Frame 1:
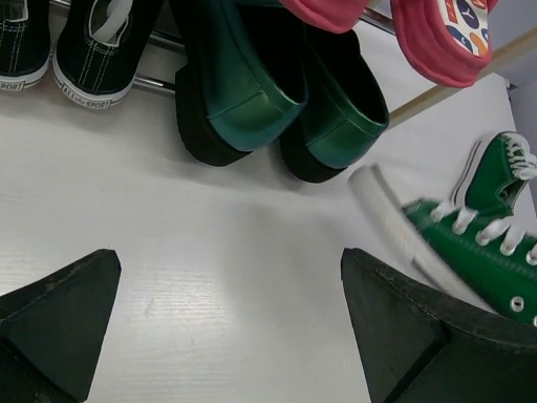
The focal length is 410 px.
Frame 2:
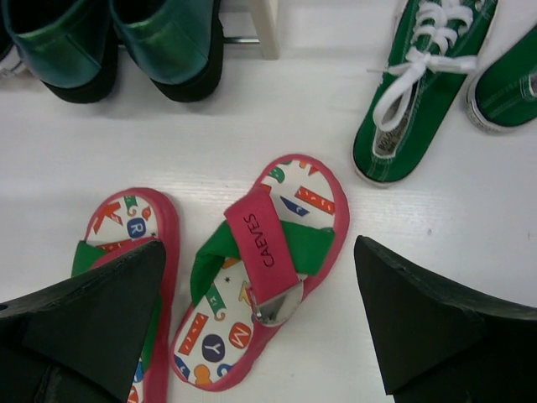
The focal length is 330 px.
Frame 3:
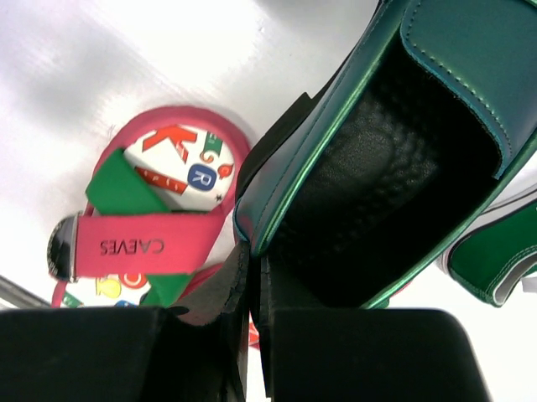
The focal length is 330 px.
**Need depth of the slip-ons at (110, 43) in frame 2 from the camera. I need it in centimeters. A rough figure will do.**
The distance from the camera to the slip-ons at (110, 43) in frame 2 is 35 cm.

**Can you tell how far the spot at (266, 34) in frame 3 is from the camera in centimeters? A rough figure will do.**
The distance between the lens and the spot at (266, 34) in frame 3 is 25 cm.

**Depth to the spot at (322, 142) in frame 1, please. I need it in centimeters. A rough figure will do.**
The image puts the spot at (322, 142) in frame 1 at a depth of 40 cm.

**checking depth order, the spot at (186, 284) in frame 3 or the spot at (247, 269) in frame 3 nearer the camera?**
Checking the spot at (186, 284) in frame 3 against the spot at (247, 269) in frame 3, the one with less depth is the spot at (247, 269) in frame 3.

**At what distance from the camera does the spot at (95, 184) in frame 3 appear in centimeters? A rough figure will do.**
The camera sees the spot at (95, 184) in frame 3 at a depth of 24 cm.

